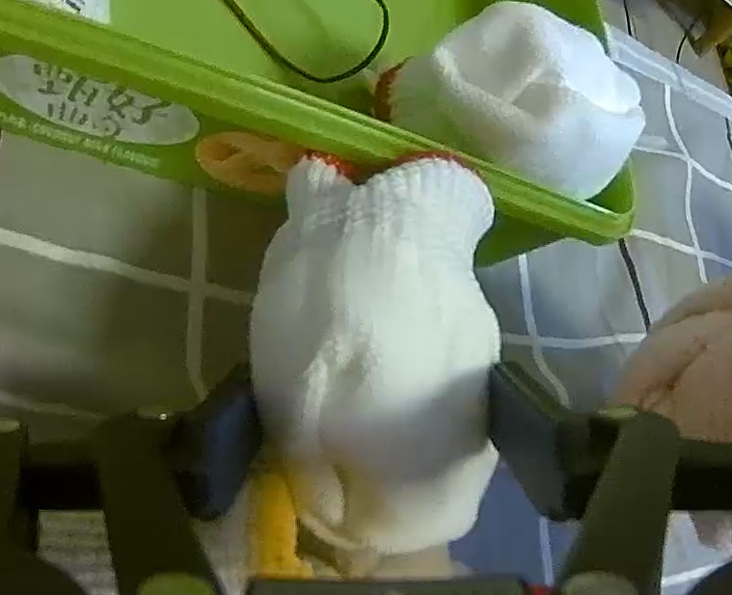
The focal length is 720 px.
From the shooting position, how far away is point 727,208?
0.408 metres

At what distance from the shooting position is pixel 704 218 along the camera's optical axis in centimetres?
38.8

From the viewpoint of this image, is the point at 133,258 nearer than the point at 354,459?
No

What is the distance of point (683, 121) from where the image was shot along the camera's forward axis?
406mm

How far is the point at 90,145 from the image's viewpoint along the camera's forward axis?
20.0 cm

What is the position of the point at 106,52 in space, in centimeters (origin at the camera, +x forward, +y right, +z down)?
(15.2, -6.1, -5.5)

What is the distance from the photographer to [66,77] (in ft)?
0.548

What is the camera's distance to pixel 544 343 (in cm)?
28.8

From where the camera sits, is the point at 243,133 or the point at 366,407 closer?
the point at 366,407

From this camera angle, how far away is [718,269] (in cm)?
38.2

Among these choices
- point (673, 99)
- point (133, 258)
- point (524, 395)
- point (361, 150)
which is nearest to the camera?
point (524, 395)

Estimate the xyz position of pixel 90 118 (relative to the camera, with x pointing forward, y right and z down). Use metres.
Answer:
(0.185, -0.077, -0.048)

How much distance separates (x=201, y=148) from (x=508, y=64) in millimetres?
92

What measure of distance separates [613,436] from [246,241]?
15.5 centimetres

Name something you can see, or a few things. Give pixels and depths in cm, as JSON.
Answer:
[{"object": "white knit glove", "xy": [380, 320], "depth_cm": 13.7}, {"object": "white rolled cloth", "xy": [534, 108], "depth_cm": 19.1}, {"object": "green bin", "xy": [216, 119], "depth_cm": 18.6}]

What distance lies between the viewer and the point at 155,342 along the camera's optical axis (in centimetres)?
20.2

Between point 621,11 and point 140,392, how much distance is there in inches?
42.34

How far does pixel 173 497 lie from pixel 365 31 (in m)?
0.247
